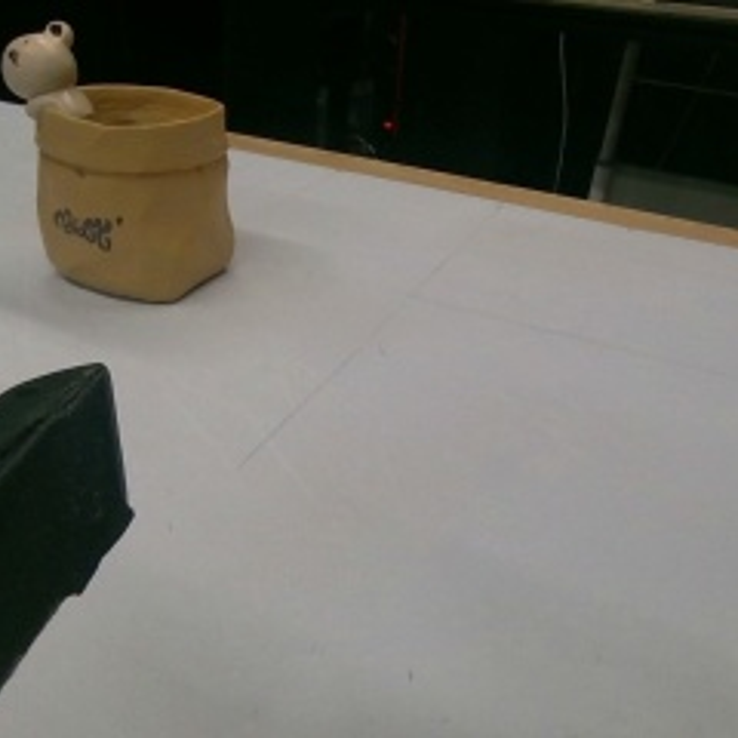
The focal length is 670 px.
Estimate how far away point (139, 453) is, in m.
0.212
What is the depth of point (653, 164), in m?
1.600
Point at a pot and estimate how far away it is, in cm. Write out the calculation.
Pixel: (133, 192)
Endpoints: (37, 196), (225, 190)
Size in the image = √((225 − 37)² + (196 − 190)²) = 188 px
True size ≈ 7.9 cm
Depth = focal length × true size / size in the image = 670 × 7.9 / 188 = 28.2 cm
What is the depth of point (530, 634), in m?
0.164
